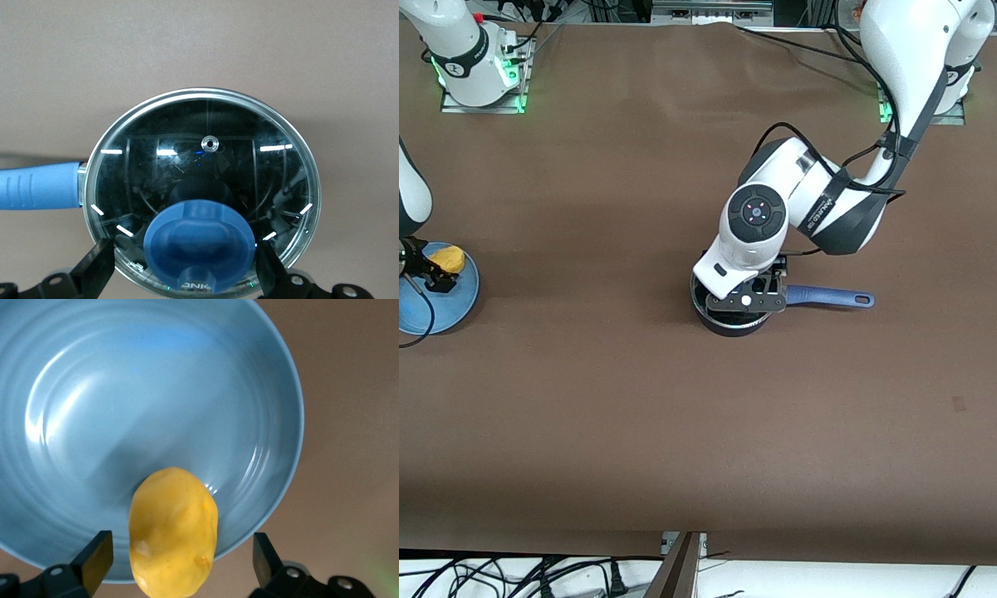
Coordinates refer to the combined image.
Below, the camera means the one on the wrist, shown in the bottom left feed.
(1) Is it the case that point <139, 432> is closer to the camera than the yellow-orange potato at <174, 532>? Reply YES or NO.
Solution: NO
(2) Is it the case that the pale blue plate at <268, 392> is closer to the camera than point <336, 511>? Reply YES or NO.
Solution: YES
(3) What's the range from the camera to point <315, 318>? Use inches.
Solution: roughly 5.8 inches
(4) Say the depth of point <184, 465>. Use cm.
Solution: roughly 16.8 centimeters
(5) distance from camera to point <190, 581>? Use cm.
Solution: roughly 13.5 centimeters
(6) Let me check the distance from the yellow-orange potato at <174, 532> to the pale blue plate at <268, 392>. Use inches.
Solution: roughly 3.9 inches
